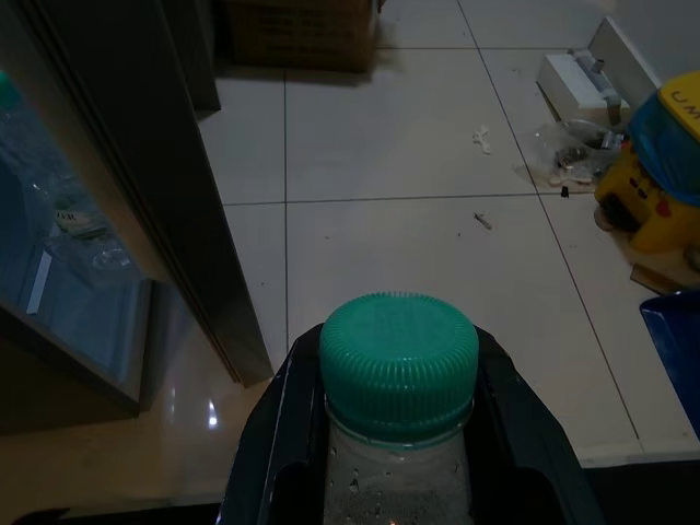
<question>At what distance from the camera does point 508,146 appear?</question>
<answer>Close to 941 millimeters.</answer>
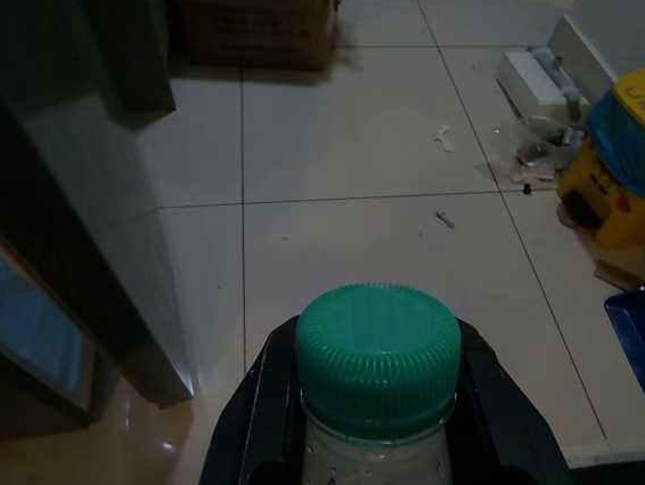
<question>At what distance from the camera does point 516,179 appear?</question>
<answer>Close to 925 millimeters.</answer>
